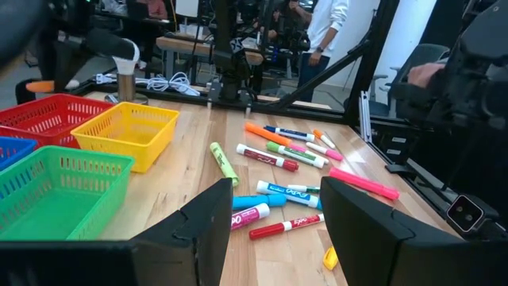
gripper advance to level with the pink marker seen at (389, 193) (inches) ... 11.4
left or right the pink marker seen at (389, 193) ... right
